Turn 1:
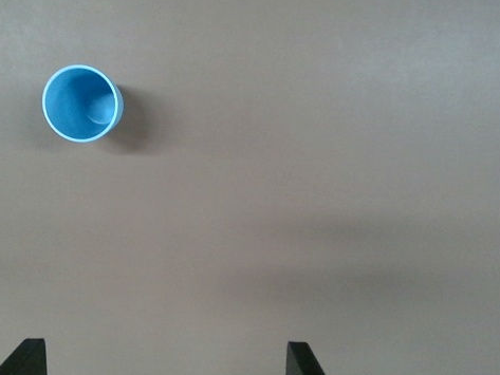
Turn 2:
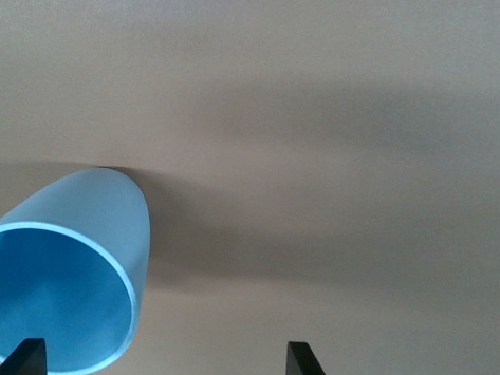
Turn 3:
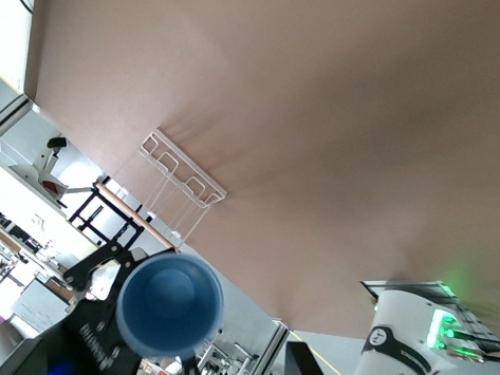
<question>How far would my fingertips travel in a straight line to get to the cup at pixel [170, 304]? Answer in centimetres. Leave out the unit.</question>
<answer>12.8</answer>
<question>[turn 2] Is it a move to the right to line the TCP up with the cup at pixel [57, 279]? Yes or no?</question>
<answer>No.</answer>
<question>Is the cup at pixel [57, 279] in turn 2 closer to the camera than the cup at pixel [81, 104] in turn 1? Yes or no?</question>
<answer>Yes.</answer>
